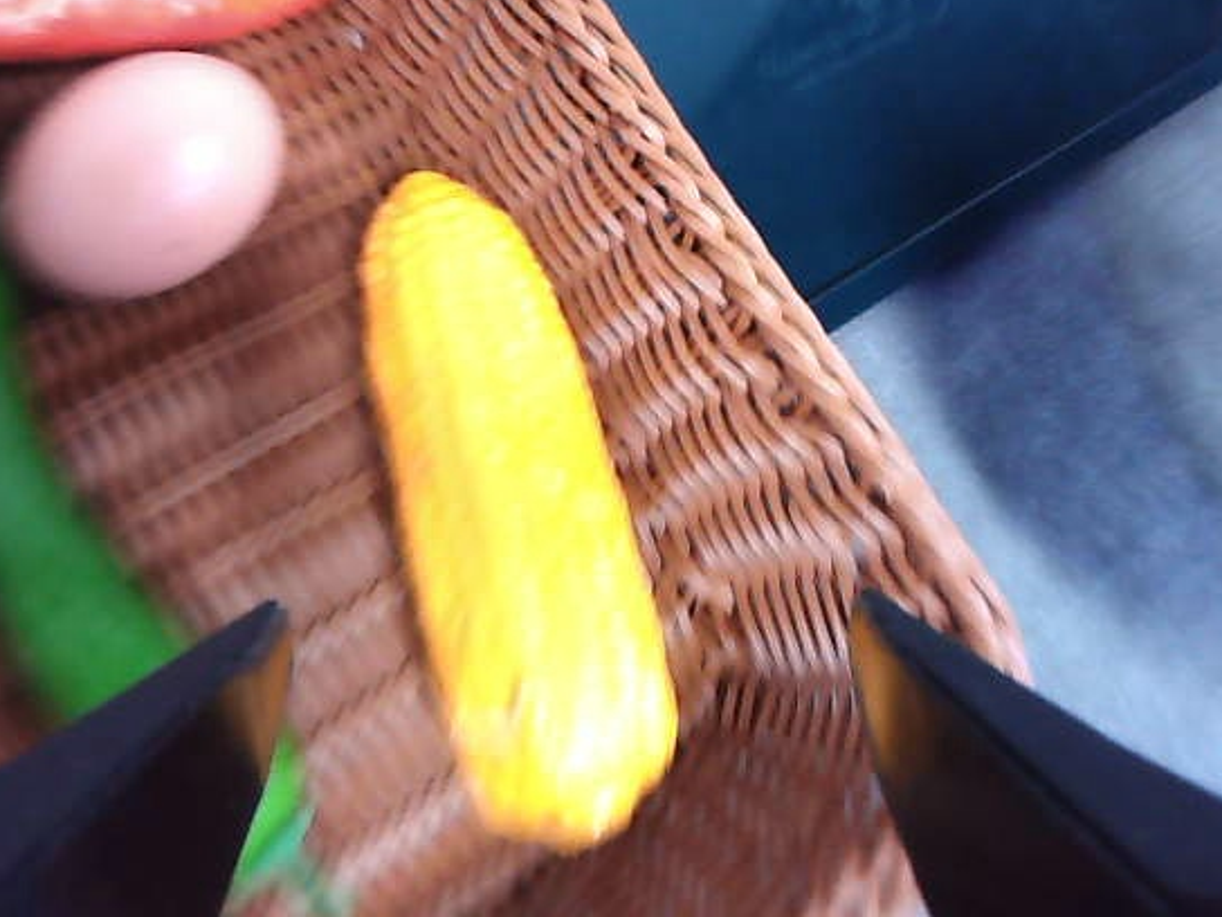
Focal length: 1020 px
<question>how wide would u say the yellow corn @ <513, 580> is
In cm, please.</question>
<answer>4.6 centimetres</answer>
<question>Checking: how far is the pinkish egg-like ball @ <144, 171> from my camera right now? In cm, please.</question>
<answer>21.0 centimetres</answer>
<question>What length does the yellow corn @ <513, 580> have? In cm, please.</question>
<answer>14.5 centimetres</answer>
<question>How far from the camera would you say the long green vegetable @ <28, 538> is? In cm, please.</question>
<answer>19.2 centimetres</answer>
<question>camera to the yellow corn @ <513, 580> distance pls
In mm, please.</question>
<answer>194 millimetres</answer>
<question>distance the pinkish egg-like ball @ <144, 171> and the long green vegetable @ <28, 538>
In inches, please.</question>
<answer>3.0 inches</answer>
